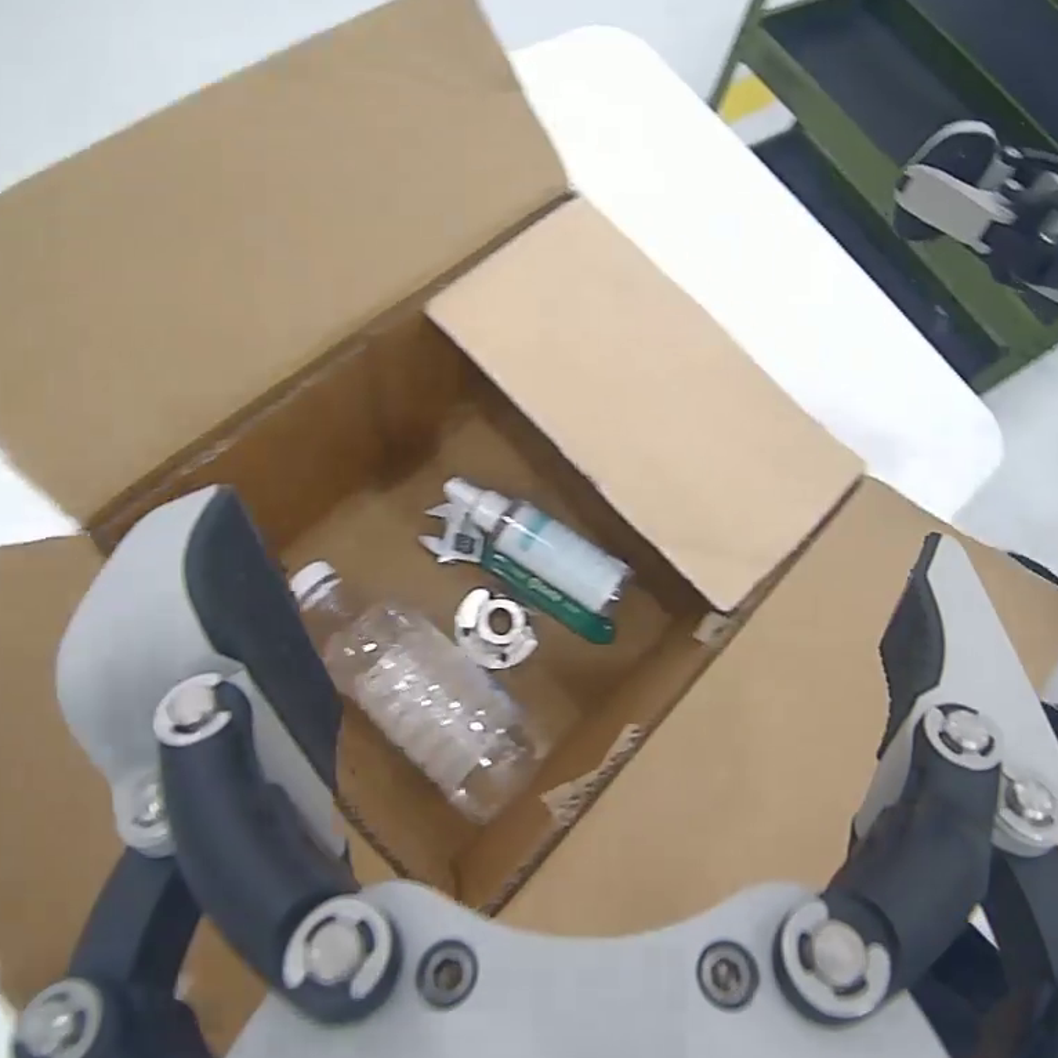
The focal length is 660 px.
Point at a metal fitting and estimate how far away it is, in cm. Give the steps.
Pixel: (495, 626)
Opposite edges: (463, 598), (525, 659)
Size in pixels = sqrt((525 - 463)^2 + (659 - 598)^2) = 87 px
True size ≈ 5.8 cm
Distance = focal length * true size / size in pixels = 660 * 5.8 / 87 = 44.0 cm
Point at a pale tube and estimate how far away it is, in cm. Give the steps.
Pixel: (551, 551)
Opposite edges: (447, 484), (619, 594)
Size in pixels = sqrt((619 - 447)^2 + (594 - 484)^2) = 204 px
True size ≈ 13.9 cm
Distance = focal length * true size / size in pixels = 660 * 13.9 / 204 = 45.0 cm
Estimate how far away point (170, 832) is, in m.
0.066
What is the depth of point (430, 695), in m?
0.401
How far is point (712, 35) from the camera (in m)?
1.678
